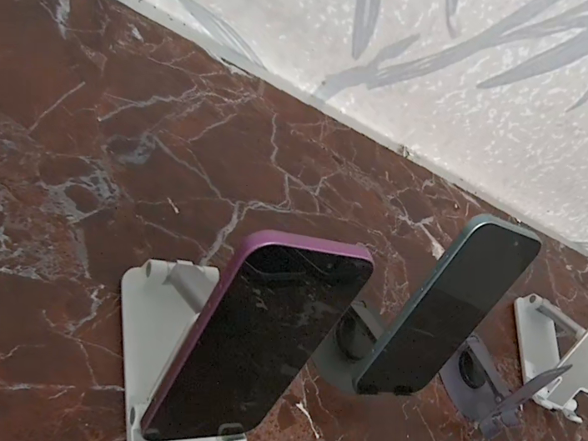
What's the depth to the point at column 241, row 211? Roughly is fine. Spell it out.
Four hundred forty-two millimetres
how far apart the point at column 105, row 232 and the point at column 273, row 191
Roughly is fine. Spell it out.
One hundred forty-five millimetres
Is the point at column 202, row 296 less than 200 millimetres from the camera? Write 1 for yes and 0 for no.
0
